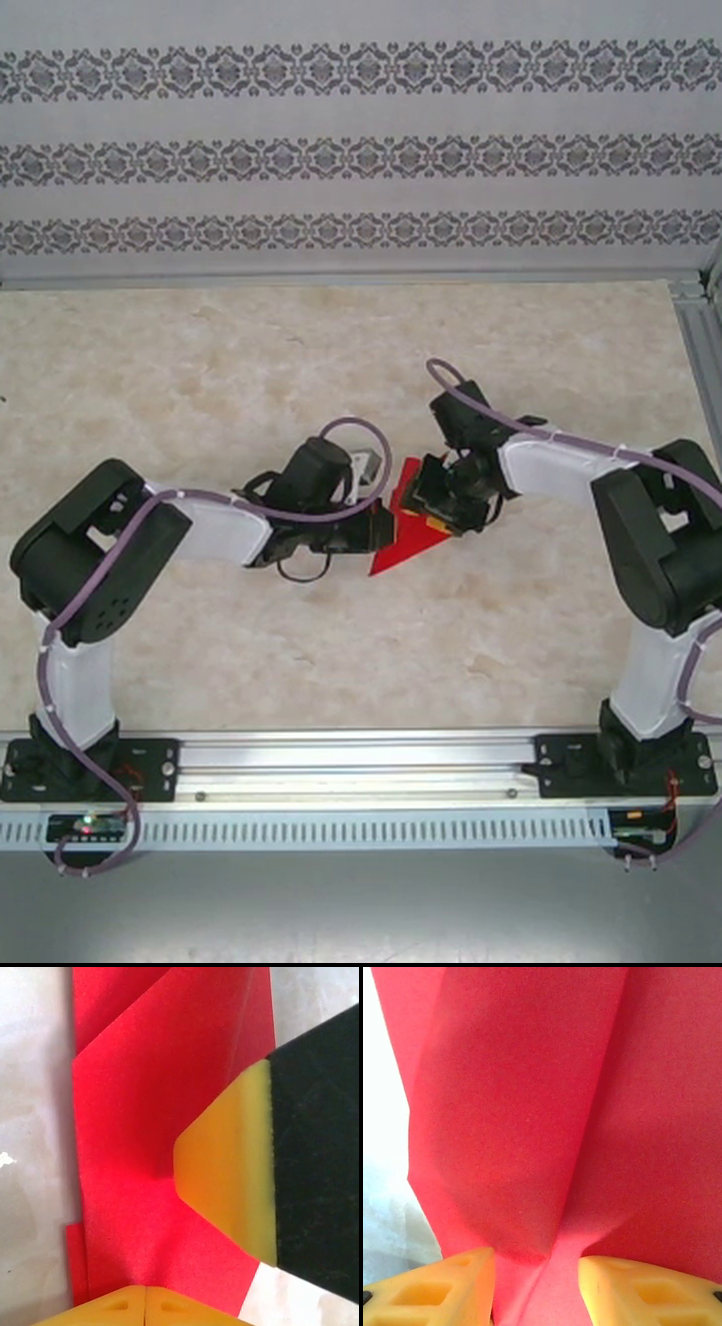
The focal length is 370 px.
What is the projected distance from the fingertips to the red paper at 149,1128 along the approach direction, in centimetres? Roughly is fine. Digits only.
3
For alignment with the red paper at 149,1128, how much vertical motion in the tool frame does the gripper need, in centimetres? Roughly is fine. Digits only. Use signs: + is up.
4
